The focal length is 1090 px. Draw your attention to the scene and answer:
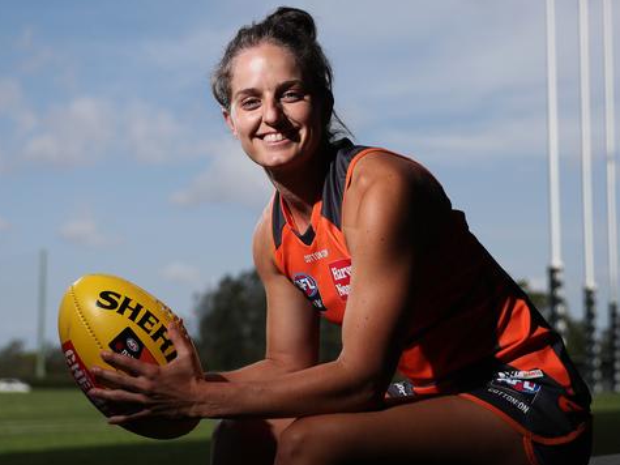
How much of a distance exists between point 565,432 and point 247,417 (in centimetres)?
58

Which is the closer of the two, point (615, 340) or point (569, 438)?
point (569, 438)

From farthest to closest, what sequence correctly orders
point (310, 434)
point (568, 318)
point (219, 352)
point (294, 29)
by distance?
1. point (568, 318)
2. point (219, 352)
3. point (294, 29)
4. point (310, 434)

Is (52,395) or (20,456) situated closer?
(20,456)

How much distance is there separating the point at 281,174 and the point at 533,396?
0.63 m

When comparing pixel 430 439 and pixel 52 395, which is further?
pixel 52 395

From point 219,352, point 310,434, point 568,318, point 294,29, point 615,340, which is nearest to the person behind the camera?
point 310,434

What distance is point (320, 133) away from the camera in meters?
2.08

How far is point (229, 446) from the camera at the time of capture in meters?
2.14

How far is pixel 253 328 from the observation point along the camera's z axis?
50311 mm

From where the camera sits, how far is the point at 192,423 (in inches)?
82.5

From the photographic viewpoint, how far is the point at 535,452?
6.30 feet

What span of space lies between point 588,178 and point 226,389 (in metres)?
22.5

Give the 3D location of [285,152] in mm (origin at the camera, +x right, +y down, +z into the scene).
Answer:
(-47, -151, 2052)

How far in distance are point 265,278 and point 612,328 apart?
25485 mm

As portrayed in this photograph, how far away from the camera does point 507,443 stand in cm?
190

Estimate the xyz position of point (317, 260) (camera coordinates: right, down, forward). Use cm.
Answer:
(2, 5, 208)

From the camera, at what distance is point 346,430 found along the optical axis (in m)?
1.78

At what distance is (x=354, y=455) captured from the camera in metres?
1.78

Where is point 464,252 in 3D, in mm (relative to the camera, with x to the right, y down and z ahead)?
(287, 38, 2024)

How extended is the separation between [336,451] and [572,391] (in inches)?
20.2

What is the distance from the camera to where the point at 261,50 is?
2.05 meters

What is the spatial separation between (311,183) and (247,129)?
16cm
